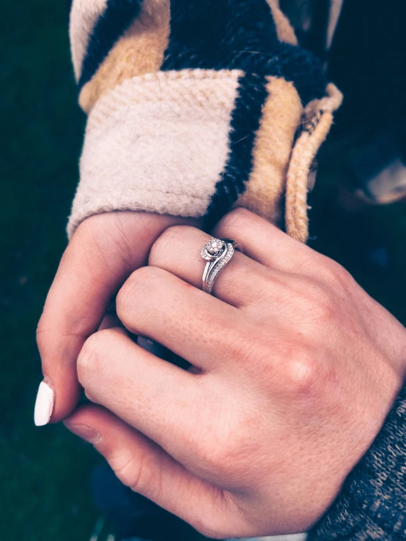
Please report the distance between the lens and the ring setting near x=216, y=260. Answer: 16.9 centimeters.
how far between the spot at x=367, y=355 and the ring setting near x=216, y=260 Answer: 5.7 centimeters.
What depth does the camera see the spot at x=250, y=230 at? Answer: 17.9 centimeters.
